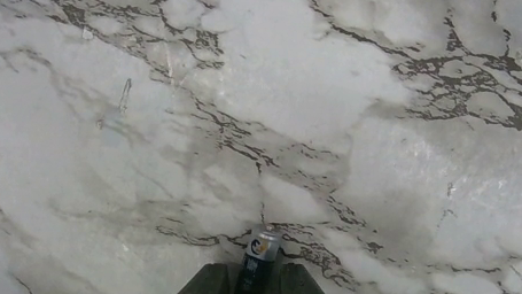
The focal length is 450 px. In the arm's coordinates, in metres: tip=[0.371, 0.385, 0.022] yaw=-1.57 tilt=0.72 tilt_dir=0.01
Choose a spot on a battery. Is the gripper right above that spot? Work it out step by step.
Battery: at (263, 247)
Where the gripper would land: (254, 275)
Offset right in the image ≈ 0.003 m
Offset up in the image ≈ 0.010 m
Image right, in the arm's axes = (cos(yaw), sin(yaw)) = (cos(-1.57), sin(-1.57)) = (0.001, -1.000)
Image up, in the arm's axes = (-sin(yaw), cos(yaw)) = (1.000, 0.001)
Move = offset right × image right + offset up × image up = 0.003 × (0.001, -1.000) + 0.010 × (1.000, 0.001) = (0.010, -0.003) m
New position = tip + move = (0.371, 0.385) + (0.010, -0.003) = (0.381, 0.382) m
Length of the move = √(0.010² + (-0.003)²) = 0.010 m
Lined up (within 0.02 m)? 0.010 < 0.02, so yes
